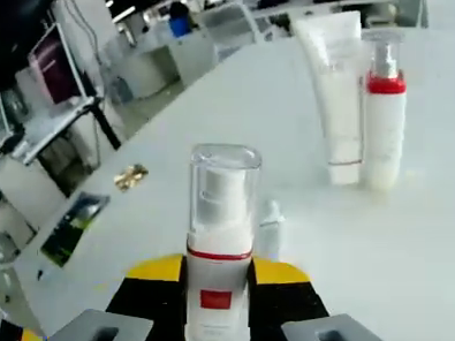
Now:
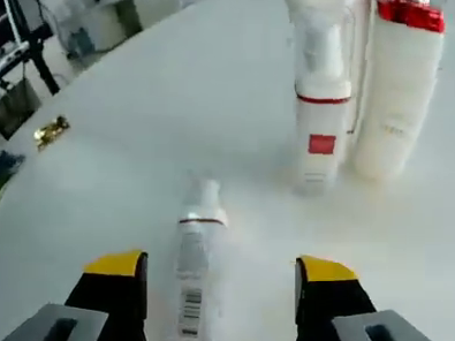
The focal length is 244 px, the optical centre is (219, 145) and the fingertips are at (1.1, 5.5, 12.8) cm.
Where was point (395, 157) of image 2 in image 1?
[388, 175]
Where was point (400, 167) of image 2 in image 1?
[393, 181]
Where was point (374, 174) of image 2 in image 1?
[376, 187]
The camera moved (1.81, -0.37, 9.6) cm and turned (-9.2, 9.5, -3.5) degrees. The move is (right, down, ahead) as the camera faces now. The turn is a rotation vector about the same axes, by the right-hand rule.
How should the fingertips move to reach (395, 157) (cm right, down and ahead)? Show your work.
Same point in image 1: (388, 175)
Lens distortion: too large to triangulate
Estimated depth ≈ 13.4 cm
Right of the camera ≈ 12.0 cm
Down from the camera ≈ 0.8 cm
From the fingertips = (right, down, depth) − fingertips = (12.0, 0.8, 13.4) − (1.1, 5.5, 12.8) = (10.9, -4.7, 0.6) cm
Between the fingers? no
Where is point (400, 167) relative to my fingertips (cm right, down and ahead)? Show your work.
Same point in image 1: (393, 181)
Lens distortion: too large to triangulate
Estimated depth ≈ 14.0 cm
Right of the camera ≈ 13.0 cm
Down from the camera ≈ 1.6 cm
From the fingertips = (right, down, depth) − fingertips = (13.0, 1.6, 14.0) − (1.1, 5.5, 12.8) = (11.9, -3.9, 1.2) cm
Between the fingers? no
